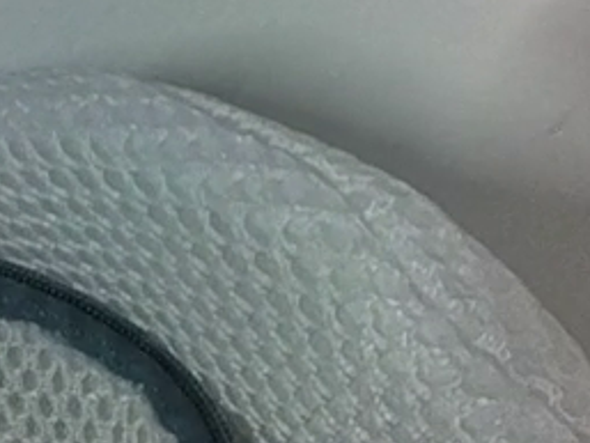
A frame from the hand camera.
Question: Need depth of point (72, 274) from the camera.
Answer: About 10.3 centimetres.

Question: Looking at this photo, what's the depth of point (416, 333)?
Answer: Somewhere near 8.9 centimetres.

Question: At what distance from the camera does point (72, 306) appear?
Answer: Looks like 10.1 centimetres.

